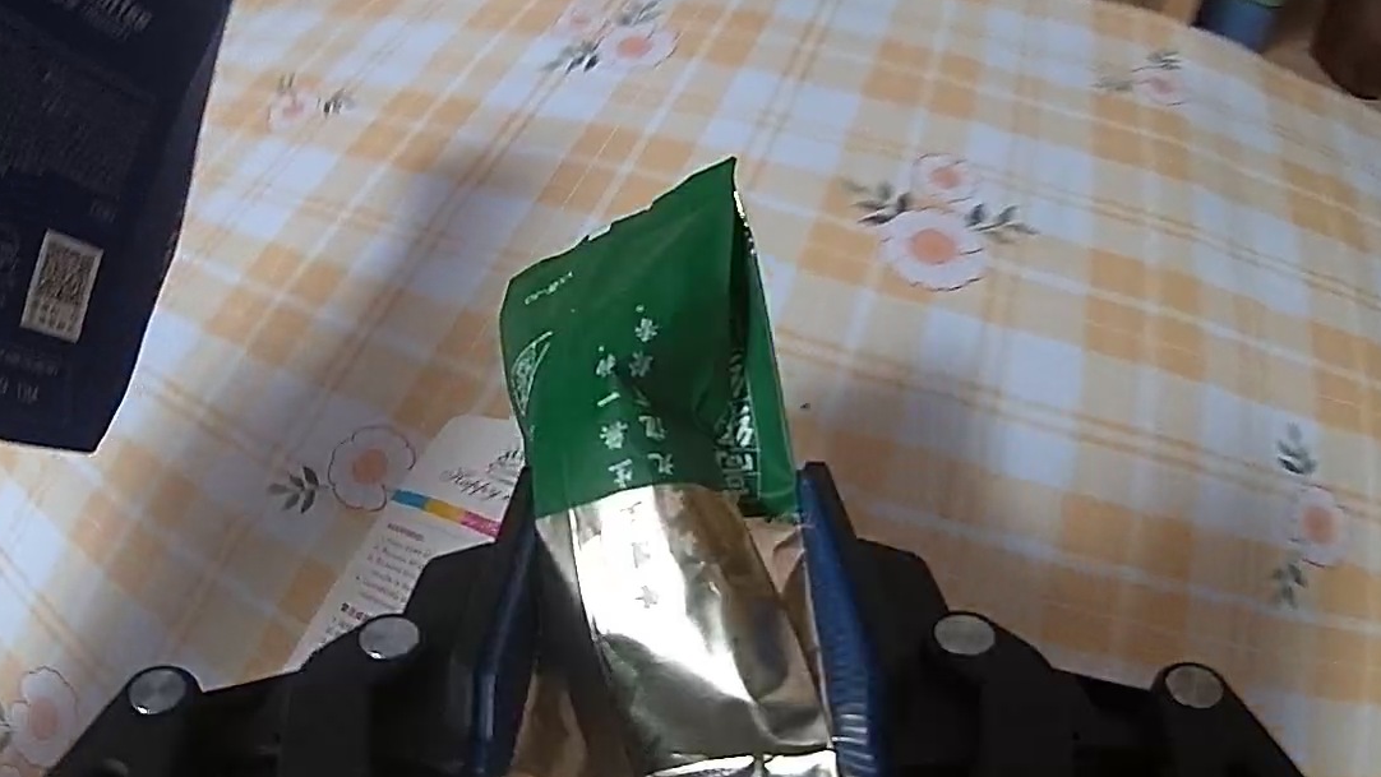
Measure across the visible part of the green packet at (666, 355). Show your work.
Real size ≈ 4.2 cm
Opposite edges: (508, 384), (770, 336)
Size in pixels = √((770 − 508)² + (384 − 336)²) = 266 px
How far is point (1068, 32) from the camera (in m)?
0.357
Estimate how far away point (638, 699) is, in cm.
9.0
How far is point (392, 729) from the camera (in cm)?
6.8
